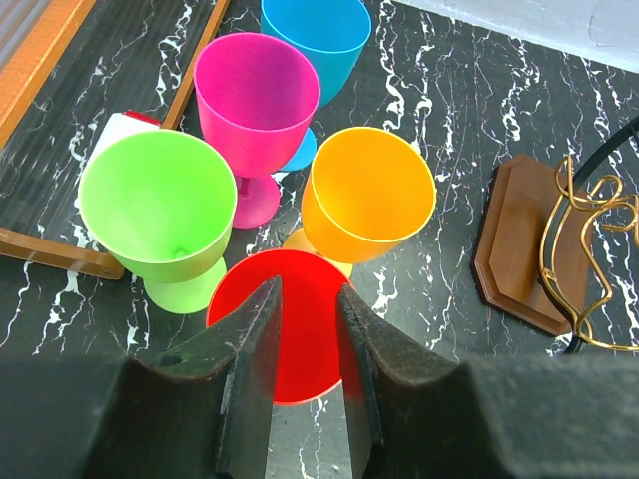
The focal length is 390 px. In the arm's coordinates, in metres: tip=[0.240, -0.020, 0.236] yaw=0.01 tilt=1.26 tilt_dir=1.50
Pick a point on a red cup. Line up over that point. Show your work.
Red cup: pixel (312, 281)
Going straight down, the gripper lands at: (253, 353)
Offset right in the picture: about 0.020 m
Offset up in the picture: about 0.028 m
Picture right, in the arm's axes = (cos(yaw), sin(yaw)) = (cos(0.01), sin(0.01)) = (1.000, 0.010)
Picture up, in the arm's axes = (-sin(yaw), cos(yaw)) = (-0.010, 1.000)
Move = offset right * picture right + offset up * picture up = 0.020 * (1.000, 0.010) + 0.028 * (-0.010, 1.000) = (0.020, 0.028) m
Target = tip + move = (0.240, -0.020) + (0.020, 0.028) = (0.260, 0.008) m
Distance to move = sqrt(0.020^2 + 0.028^2) = 0.034 m
Lined up before the move (within 0.02 m)? 0.034 >= 0.02, so no
